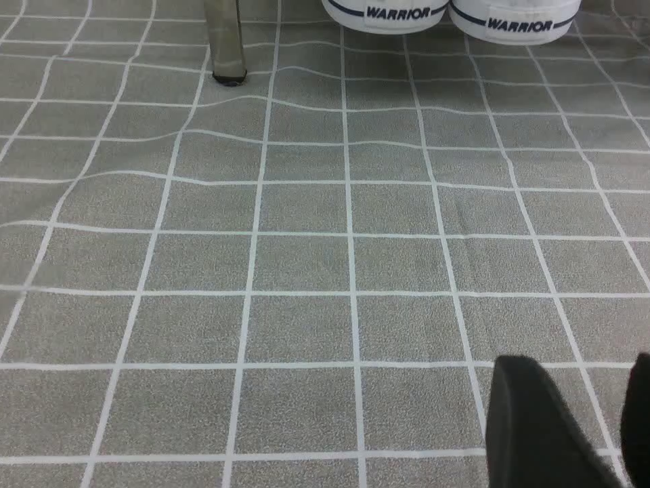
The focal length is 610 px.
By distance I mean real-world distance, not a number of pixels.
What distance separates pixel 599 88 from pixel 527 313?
0.23 m

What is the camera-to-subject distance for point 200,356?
0.25 metres

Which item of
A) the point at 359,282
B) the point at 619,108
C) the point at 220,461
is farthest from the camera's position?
the point at 619,108

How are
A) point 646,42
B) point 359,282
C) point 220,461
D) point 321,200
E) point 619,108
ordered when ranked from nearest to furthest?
point 220,461
point 359,282
point 321,200
point 619,108
point 646,42

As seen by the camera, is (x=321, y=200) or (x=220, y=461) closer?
(x=220, y=461)

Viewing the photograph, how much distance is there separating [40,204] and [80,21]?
8.21 inches

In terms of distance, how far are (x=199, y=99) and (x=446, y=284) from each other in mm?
206

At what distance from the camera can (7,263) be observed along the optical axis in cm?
28.7

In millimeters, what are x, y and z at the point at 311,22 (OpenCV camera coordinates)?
(-10, -171, 476)

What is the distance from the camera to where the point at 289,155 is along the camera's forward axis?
1.155 feet

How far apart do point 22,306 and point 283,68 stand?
0.767 feet

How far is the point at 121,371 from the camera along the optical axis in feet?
0.81

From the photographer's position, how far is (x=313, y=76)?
0.42 metres

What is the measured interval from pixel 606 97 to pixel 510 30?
146mm

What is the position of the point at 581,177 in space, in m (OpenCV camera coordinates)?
(0.147, -0.038, 0.348)

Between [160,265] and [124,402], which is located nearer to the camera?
[124,402]

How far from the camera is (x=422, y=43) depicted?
0.46 meters

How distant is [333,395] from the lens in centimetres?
24.1

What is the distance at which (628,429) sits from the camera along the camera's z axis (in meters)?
0.11

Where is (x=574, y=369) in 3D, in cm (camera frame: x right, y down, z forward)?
(10.5, 5.3, 25.4)

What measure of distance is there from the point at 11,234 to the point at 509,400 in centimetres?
27.2

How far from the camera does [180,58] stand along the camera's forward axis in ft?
1.40

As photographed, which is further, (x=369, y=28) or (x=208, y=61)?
(x=208, y=61)
